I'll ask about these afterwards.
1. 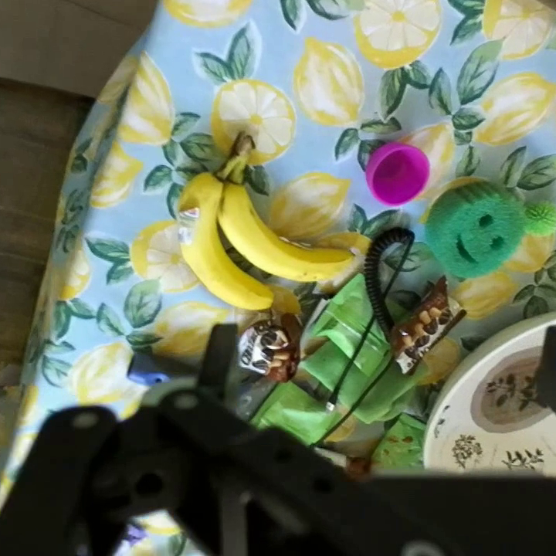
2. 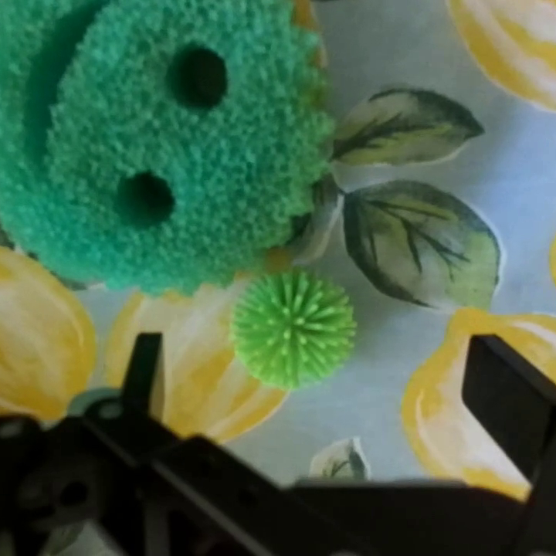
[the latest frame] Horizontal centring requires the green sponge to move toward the right.
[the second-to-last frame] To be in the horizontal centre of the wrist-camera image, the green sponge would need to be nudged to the left.
